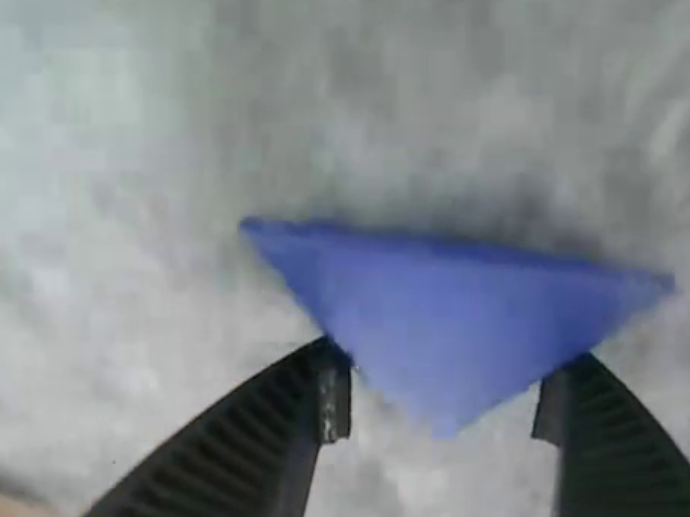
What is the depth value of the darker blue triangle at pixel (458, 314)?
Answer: 11.4 cm
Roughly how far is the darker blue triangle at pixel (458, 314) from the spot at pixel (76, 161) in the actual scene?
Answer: 6.6 cm
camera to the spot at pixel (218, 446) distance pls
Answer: 9.8 cm
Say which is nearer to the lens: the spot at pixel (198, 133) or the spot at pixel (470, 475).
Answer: the spot at pixel (198, 133)
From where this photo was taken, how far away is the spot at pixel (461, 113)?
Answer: 10.2 cm
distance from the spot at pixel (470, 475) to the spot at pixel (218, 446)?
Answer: 6.5 cm
